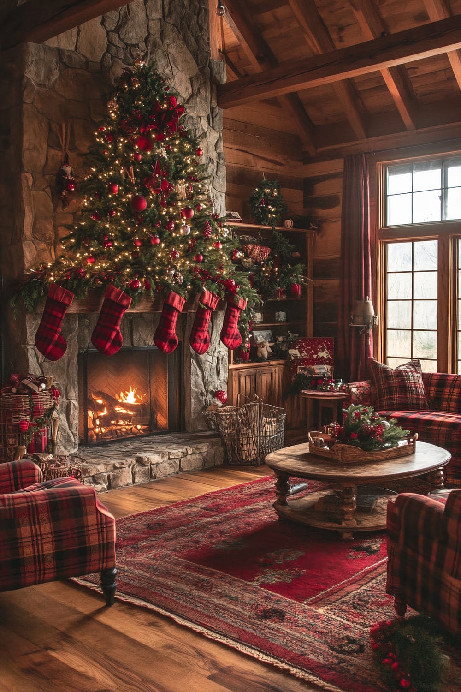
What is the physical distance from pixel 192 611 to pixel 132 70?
161 inches

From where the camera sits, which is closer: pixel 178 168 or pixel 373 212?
pixel 178 168

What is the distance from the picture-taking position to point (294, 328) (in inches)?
279

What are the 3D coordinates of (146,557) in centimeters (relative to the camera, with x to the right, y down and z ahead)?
(-44, 112, 342)

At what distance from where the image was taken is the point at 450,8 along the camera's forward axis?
17.4 ft

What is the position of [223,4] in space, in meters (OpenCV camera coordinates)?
(-0.07, -3.18, 6.04)

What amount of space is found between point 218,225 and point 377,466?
2.56m

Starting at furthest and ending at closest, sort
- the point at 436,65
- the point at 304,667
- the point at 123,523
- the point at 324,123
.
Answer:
the point at 324,123
the point at 436,65
the point at 123,523
the point at 304,667

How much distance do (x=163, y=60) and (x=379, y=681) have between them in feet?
16.0

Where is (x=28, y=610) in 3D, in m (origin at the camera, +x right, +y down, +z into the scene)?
(-0.90, 1.18, 2.89)

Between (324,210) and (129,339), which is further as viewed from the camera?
(324,210)

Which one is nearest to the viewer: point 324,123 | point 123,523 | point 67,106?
point 123,523

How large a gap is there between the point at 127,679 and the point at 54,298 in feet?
8.74

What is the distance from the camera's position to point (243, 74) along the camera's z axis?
6.72 meters

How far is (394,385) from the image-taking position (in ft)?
17.7

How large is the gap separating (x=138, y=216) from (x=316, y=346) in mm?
2556

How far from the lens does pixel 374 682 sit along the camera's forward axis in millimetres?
2275

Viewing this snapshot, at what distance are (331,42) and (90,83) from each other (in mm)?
2382

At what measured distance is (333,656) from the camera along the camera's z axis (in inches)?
96.0

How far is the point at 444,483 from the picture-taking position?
15.2 feet

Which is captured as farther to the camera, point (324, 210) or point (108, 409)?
point (324, 210)

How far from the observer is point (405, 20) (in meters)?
5.63

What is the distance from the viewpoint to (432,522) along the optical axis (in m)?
2.48
